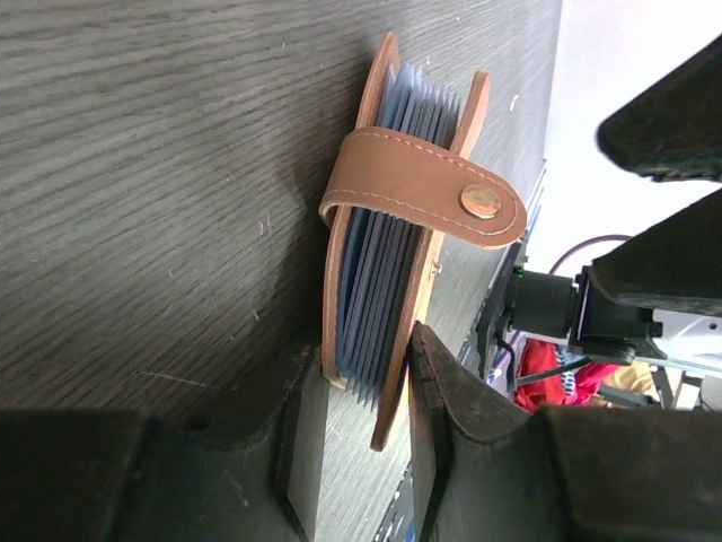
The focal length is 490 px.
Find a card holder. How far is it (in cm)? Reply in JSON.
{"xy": [408, 192], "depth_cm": 11.4}
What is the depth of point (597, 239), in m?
0.743
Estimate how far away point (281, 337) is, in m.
0.135
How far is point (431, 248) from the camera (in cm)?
12.9
